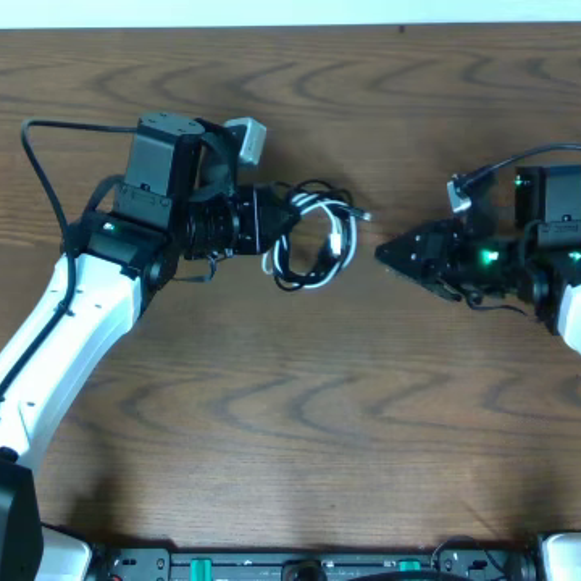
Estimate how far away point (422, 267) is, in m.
0.751
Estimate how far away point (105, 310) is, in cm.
52.6
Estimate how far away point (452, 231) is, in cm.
73.3
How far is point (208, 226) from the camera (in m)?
0.667
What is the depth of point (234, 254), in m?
0.707
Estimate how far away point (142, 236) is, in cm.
57.6
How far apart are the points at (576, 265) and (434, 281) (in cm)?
16.3
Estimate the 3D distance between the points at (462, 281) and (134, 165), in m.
0.355
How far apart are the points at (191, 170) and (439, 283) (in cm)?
28.8
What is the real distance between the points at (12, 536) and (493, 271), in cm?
50.2
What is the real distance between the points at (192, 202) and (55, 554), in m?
0.322
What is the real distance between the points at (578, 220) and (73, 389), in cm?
46.0
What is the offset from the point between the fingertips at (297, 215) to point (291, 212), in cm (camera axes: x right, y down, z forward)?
-0.8, -0.2, -1.7
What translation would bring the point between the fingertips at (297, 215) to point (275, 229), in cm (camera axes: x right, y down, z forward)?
-2.5, 1.8, -2.9
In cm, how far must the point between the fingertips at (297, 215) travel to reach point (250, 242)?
10.7
